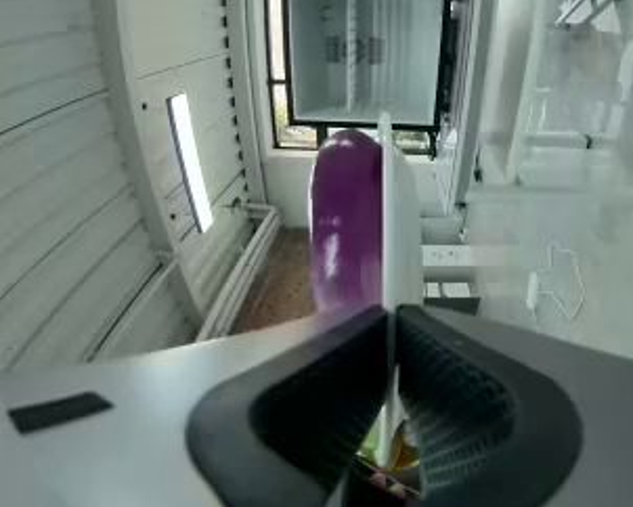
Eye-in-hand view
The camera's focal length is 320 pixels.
Input: How far away from the viewer does the surface at (145, 68) sit, in metres? Roughly is fine.
Output: Approx. 2.2m.
Input: How far away from the viewer does the surface at (483, 59) sit, in metres? Roughly is fine.
Output: Approx. 0.6m.
Input: How far away from the viewer does the surface at (470, 258) sit, in metres? Roughly is fine.
Output: Approx. 3.2m.
Input: How far away from the viewer does the surface at (388, 51) sit, in metres? Roughly is fine.
Output: Approx. 0.9m.
Input: How far away from the viewer does the surface at (191, 116) sit, in metres? Roughly is fine.
Output: Approx. 3.0m.
